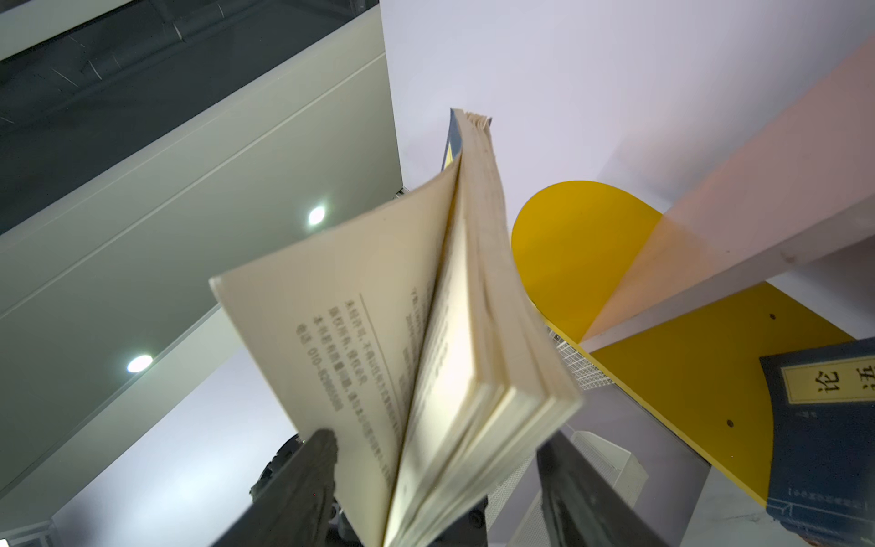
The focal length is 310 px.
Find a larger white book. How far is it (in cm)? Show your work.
Location: (384, 289)
Edges: (289, 416), (520, 280)
Size in the image = √((520 − 289)² + (416 − 280)²) = 268 px
True size ≈ 6.7 cm
Distance from the camera = focal length × true size ÷ size in the image = 310 × 6.7 ÷ 268 = 7.8 cm
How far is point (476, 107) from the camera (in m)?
0.512
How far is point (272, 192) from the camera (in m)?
1.824
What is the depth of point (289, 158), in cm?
179.5
